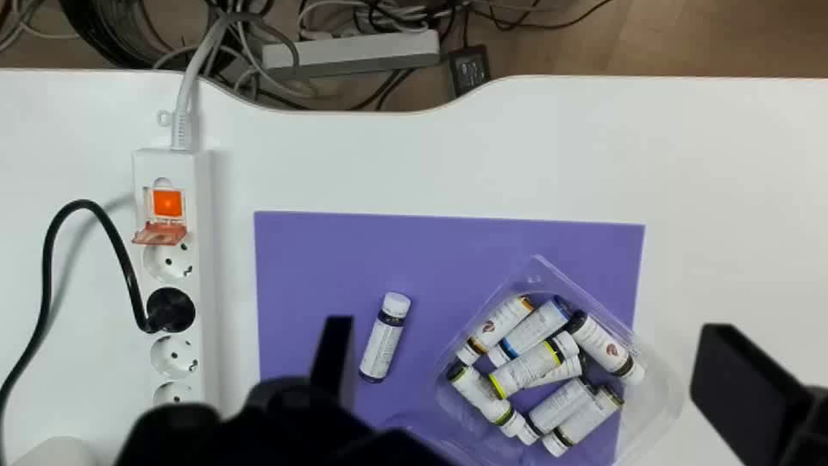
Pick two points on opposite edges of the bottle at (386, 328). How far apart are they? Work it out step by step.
Actual size: about 8.1 cm
Opposite edges: (369, 381), (399, 293)
Size in pixels = sqrt((399 - 369)^2 + (381 - 293)^2) = 93 px
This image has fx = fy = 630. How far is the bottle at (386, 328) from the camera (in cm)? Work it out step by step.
Distance = focal length * actual size / size in pixels = 630 * 8.1 / 93 = 54.9 cm
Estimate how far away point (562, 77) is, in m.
0.494
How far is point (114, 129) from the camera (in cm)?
50.5
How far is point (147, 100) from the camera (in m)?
0.499
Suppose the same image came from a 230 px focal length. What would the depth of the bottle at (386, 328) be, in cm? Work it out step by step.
Distance = focal length * actual size / size in pixels = 230 * 8.1 / 93 = 20.0 cm
